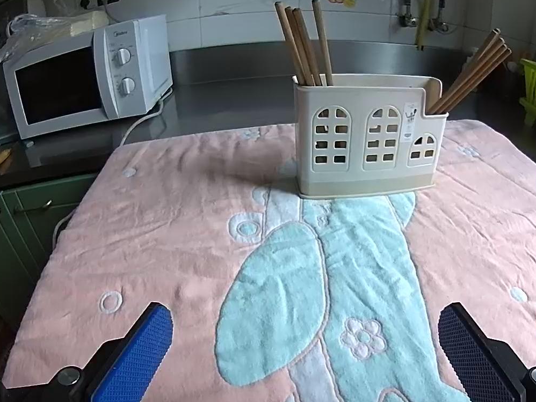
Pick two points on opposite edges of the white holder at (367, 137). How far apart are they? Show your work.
Physical size ≈ 15.7 cm
Opposite edges: (369, 74), (374, 195)
Apparent size = √((374 - 369)² + (195 - 74)²) = 121 px
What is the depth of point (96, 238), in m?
0.345
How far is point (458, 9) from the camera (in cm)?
99.1
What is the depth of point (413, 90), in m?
0.348
